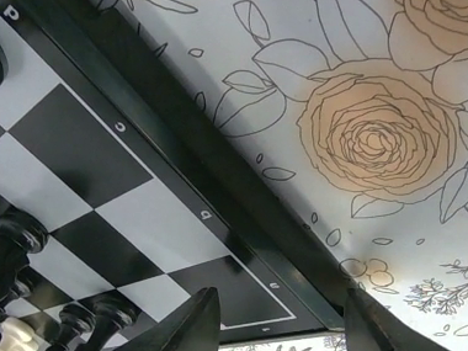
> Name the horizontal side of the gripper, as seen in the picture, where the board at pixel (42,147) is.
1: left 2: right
1
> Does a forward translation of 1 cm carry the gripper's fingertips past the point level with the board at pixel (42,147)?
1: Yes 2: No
2
